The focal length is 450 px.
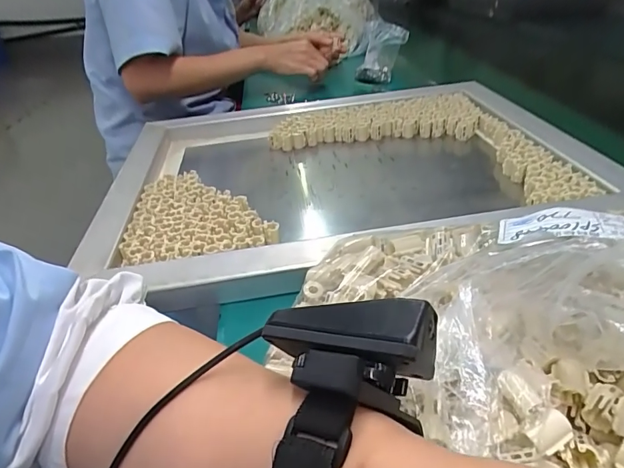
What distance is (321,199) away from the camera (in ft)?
1.651

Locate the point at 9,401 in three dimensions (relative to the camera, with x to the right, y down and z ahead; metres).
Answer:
(-0.146, 0.081, 0.219)

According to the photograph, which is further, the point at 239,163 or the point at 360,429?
the point at 239,163

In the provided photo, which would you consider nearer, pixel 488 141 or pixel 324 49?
pixel 488 141

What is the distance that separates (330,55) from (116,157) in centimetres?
47.5

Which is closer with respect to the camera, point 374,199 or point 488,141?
point 374,199

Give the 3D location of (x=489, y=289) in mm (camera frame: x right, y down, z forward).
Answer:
(98, 31, 250)

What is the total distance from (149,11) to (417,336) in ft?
2.413

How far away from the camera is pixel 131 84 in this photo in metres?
0.796

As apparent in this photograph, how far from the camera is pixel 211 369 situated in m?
0.212

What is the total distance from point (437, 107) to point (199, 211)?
1.181 ft

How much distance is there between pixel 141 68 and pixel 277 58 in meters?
0.235

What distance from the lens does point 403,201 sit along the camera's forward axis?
45.8 centimetres

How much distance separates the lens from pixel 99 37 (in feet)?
2.626

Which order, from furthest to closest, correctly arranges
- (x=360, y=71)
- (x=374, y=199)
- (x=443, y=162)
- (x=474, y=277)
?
(x=360, y=71) > (x=443, y=162) > (x=374, y=199) > (x=474, y=277)

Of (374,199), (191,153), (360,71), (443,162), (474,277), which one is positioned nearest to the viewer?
(474,277)

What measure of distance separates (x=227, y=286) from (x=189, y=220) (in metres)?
0.112

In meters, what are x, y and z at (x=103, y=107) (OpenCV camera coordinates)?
(-0.412, -0.250, 0.898)

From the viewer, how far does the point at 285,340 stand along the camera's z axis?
0.193 meters

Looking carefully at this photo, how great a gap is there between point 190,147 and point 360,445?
0.565 metres

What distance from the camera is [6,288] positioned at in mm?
233

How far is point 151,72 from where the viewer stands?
790mm

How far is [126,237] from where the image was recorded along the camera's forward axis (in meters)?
0.413
